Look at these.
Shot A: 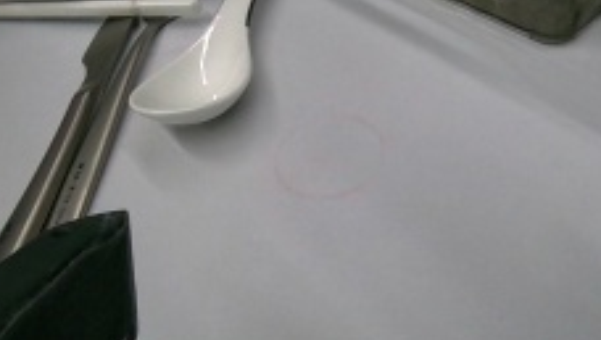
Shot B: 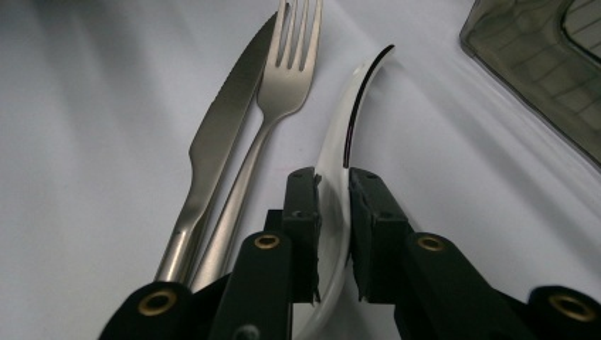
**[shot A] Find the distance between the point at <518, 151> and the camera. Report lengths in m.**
0.186

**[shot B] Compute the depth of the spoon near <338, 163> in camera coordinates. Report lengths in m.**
0.102

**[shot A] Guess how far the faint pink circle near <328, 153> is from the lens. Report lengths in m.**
0.203

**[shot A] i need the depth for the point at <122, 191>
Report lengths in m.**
0.213

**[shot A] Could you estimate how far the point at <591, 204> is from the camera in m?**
0.166

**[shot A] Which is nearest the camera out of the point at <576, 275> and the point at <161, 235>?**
point at <576, 275>

